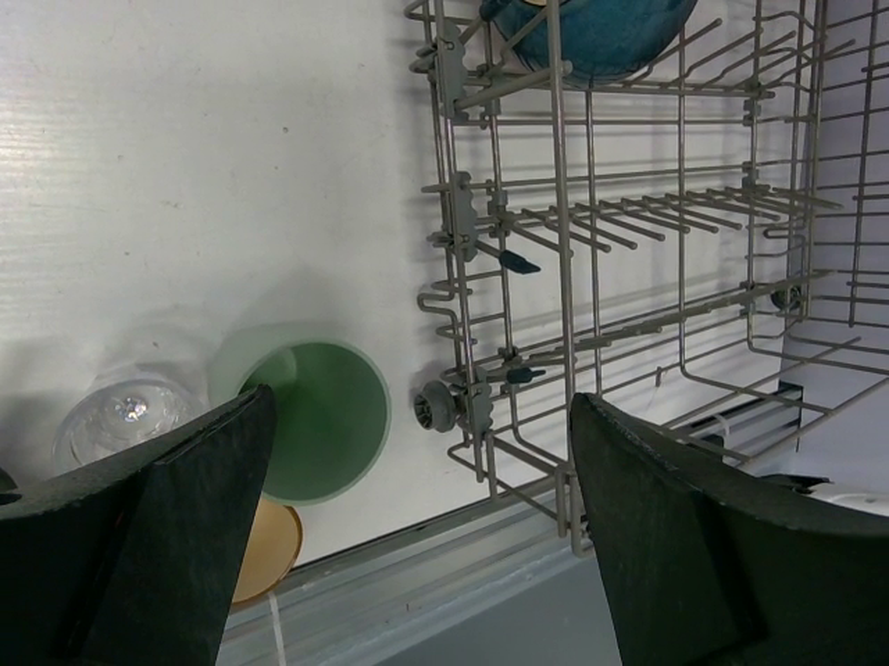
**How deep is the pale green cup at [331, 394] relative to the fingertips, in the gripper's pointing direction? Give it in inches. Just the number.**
3.3

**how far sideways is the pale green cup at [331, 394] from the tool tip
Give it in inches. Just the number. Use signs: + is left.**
2.2

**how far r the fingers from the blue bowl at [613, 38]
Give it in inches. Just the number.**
8.7

